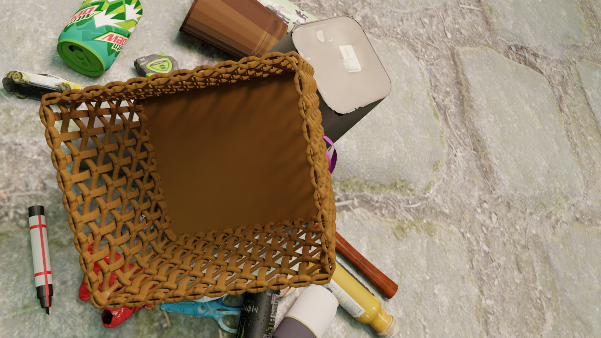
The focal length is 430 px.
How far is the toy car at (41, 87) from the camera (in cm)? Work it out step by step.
Endpoints: (2, 81), (80, 89)
Real size ~ 11.9 cm
Apparent size = sqrt((80 - 2)**2 + (89 - 81)**2) = 78 px
Depth = focal length * real size / apparent size = 430 * 11.9 / 78 = 65.6 cm
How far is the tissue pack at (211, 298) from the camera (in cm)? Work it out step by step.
Endpoints: (194, 301), (300, 250)
Real size ~ 17.4 cm
Apparent size = sqrt((300 - 194)**2 + (301 - 250)**2) = 118 px
Depth = focal length * real size / apparent size = 430 * 17.4 / 118 = 63.4 cm
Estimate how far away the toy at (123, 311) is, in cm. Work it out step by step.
Endpoints: (88, 246), (133, 313)
Real size ~ 11.2 cm
Apparent size = sqrt((133 - 88)**2 + (313 - 246)**2) = 81 px
Depth = focal length * real size / apparent size = 430 * 11.2 / 81 = 59.5 cm
